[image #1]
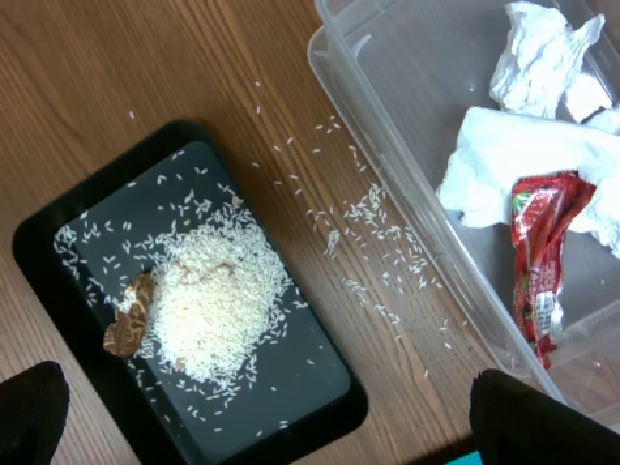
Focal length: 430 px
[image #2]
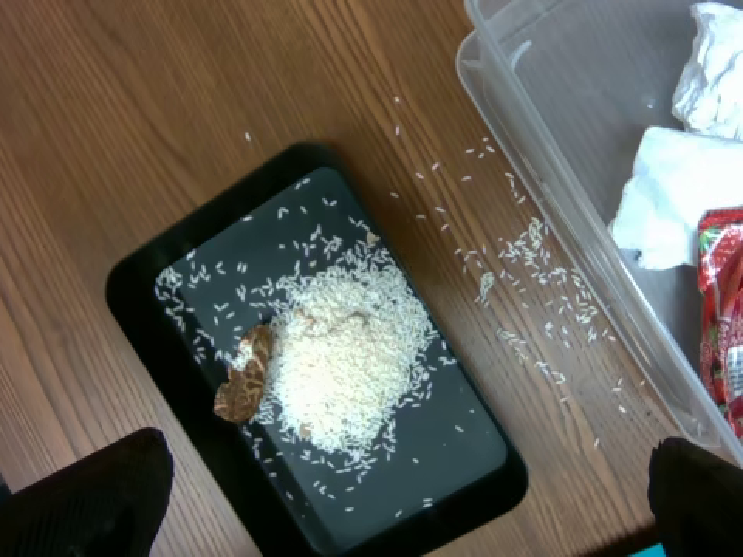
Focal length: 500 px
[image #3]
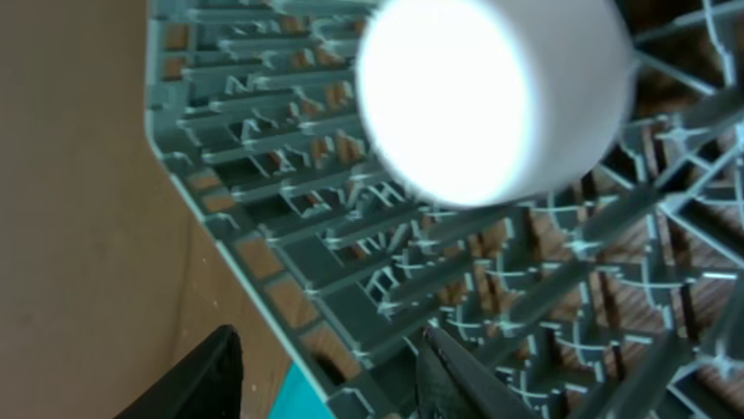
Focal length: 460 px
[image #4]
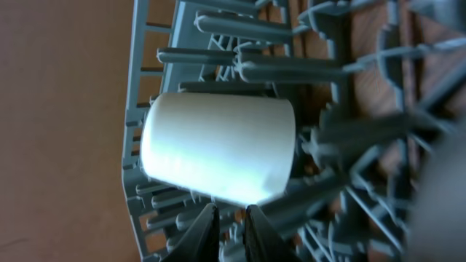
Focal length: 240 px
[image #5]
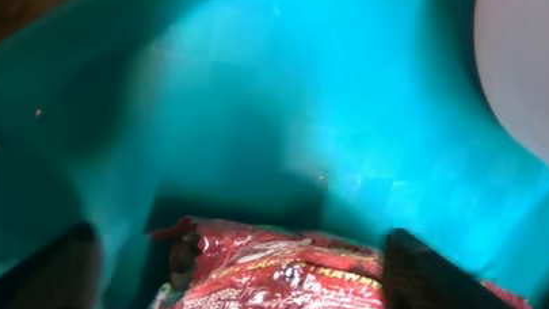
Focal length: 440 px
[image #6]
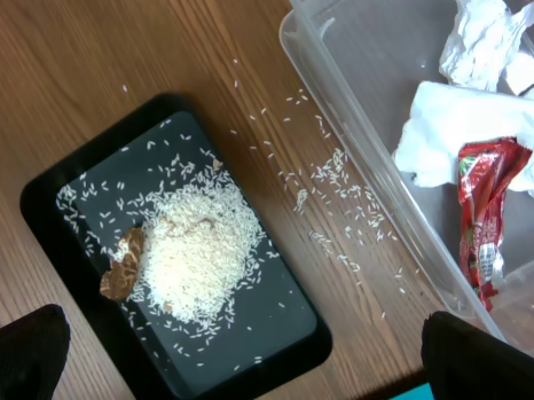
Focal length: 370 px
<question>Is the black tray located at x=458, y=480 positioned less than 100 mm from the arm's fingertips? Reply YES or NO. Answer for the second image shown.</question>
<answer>NO.</answer>
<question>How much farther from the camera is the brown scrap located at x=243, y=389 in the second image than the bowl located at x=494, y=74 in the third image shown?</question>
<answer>185 mm.</answer>
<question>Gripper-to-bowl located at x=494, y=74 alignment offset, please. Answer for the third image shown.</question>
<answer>Right 59 mm; up 39 mm.</answer>
